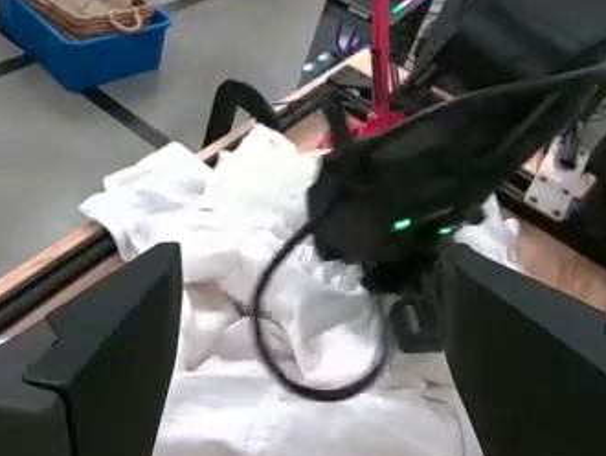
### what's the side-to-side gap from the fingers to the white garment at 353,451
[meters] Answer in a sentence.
The horizontal offset in the image from the tool tip to the white garment at 353,451 is 0.048 m to the right.

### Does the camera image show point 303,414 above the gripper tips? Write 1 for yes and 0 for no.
0.

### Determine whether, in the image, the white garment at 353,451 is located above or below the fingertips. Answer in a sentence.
In the image, the white garment at 353,451 is below the fingertips.

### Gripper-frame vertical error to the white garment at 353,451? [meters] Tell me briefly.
Move the gripper 0.242 m down.

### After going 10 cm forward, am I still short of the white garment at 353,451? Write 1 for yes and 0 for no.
1

